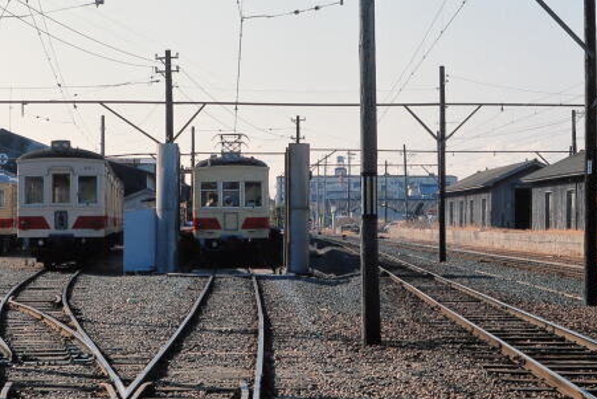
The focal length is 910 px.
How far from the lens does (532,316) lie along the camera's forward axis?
13.1 metres

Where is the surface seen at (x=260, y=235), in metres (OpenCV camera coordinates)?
(-1.15, 1.07, 27.20)

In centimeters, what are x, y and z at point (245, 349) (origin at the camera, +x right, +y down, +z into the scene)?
(-61, 173, 1053)

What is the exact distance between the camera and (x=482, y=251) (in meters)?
43.3

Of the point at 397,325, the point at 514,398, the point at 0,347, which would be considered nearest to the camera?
the point at 514,398

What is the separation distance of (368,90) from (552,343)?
12.3 ft

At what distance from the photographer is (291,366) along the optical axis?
934 cm

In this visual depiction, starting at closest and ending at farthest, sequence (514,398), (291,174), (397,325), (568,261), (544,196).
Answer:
(514,398), (397,325), (291,174), (568,261), (544,196)

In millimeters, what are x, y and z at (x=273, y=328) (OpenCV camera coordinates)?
(-344, 1757, 12468)

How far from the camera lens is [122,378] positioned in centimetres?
860

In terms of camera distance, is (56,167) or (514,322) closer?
(514,322)

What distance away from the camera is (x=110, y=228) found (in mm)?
27327

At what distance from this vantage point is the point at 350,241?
54.0 meters

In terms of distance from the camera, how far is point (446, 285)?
20067mm

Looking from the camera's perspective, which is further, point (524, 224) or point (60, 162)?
point (524, 224)

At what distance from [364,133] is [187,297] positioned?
6971 millimetres

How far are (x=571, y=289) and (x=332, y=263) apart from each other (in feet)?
37.1

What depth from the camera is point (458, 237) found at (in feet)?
179

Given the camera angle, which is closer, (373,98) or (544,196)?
(373,98)

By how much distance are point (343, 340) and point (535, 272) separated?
1465 cm

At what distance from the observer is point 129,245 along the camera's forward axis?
2349 centimetres

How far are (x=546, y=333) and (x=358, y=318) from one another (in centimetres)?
305

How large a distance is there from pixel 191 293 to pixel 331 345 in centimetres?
721
